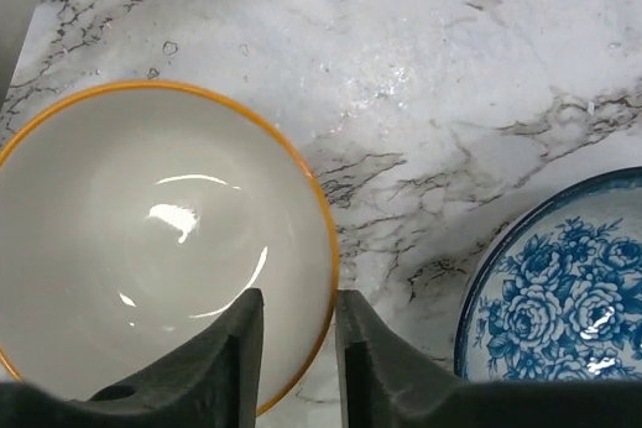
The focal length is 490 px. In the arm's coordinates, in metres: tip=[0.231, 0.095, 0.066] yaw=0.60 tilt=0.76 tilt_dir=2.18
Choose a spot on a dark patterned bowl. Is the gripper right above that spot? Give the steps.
Dark patterned bowl: at (596, 288)
Where the gripper would land: (304, 278)
Gap right in the picture ≈ 0.119 m
Gap up in the picture ≈ -0.009 m
Picture right, in the arm's axes = (cos(yaw), sin(yaw)) = (cos(0.60), sin(0.60)) = (0.825, 0.565)
Picture up, in the arm's axes = (-sin(yaw), cos(yaw)) = (-0.565, 0.825)
Move = gap right · picture right + gap up · picture up = 0.119 · (0.825, 0.565) + (-0.009) · (-0.565, 0.825) = (0.103, 0.060) m
Target = tip + move = (0.231, 0.095) + (0.103, 0.060) = (0.334, 0.155) m
Length of the move = √(0.103² + 0.060²) = 0.119 m
Lined up (within 0.02 m)? 0.119 ≥ 0.02, so no
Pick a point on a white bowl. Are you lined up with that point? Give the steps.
White bowl: at (142, 202)
Where the gripper would land: (304, 278)
Gap right in the picture ≈ -0.061 m
Gap up in the picture ≈ 0.028 m
Picture right, in the arm's axes = (cos(yaw), sin(yaw)) = (cos(0.60), sin(0.60)) = (0.825, 0.565)
Picture up, in the arm's axes = (-sin(yaw), cos(yaw)) = (-0.565, 0.825)
Move = gap right · picture right + gap up · picture up = -0.061 · (0.825, 0.565) + 0.028 · (-0.565, 0.825) = (-0.066, -0.011) m
Target = tip + move = (0.231, 0.095) + (-0.066, -0.011) = (0.165, 0.084) m
Length of the move = √((-0.066)² + (-0.011)²) = 0.067 m
Lined up (within 0.02 m)? 0.067 ≥ 0.02, so no
